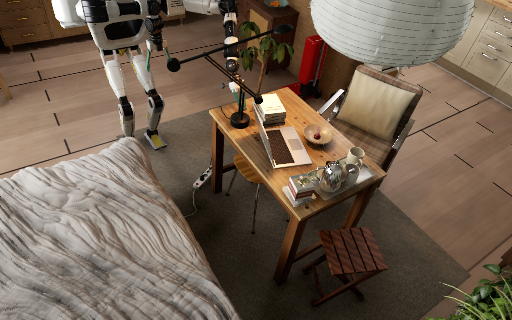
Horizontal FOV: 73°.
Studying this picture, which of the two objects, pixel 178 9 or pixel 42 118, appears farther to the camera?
pixel 42 118

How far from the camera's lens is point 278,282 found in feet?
6.86

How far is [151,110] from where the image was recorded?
2.51 m

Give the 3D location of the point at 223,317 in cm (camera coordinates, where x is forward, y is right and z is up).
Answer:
(140.1, -13.1, -63.7)

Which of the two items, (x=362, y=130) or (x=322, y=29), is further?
(x=362, y=130)

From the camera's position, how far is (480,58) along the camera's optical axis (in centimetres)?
385.4

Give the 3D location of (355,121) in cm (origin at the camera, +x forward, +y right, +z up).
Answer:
(248.1, 71.2, 27.6)

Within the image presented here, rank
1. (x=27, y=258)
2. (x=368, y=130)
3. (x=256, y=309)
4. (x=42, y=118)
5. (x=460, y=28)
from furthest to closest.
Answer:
(x=42, y=118) → (x=368, y=130) → (x=256, y=309) → (x=27, y=258) → (x=460, y=28)

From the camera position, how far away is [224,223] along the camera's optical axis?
239.7 centimetres

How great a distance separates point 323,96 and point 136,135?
1.88 m

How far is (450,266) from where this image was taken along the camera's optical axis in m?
2.33

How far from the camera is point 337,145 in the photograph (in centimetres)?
196.6

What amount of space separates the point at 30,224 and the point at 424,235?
244.5 cm

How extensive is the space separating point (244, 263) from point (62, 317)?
43.09 inches

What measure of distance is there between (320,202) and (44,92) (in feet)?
9.46

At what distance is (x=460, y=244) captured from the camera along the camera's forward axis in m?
2.47

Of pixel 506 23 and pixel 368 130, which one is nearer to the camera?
pixel 368 130

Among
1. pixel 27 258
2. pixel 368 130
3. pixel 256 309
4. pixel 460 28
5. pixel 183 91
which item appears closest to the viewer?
pixel 460 28

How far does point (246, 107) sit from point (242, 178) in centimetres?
81.9

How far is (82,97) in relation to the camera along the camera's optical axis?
3.23 metres

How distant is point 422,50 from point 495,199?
7.764 ft

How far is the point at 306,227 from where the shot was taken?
2.44m

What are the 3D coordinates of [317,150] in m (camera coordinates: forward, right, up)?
(1.920, 0.341, 0.053)
